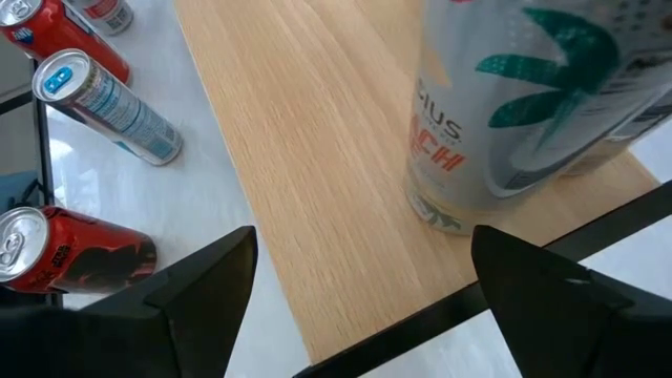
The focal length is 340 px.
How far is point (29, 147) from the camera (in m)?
0.435
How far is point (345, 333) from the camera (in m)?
0.168
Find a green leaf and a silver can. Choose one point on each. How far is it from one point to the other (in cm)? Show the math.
Green leaf: pixel (530, 109), depth ~ 7.6 cm
Silver can: pixel (106, 20), depth ~ 45.5 cm
Offset in the image plane ~ 40.9 cm
Depth offset = 45.5 - 7.6 = 37.9 cm
Distance = sqrt(offset in the image plane**2 + depth offset**2) = sqrt(40.9**2 + 37.9**2) = 55.8 cm
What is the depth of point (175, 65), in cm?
44.1
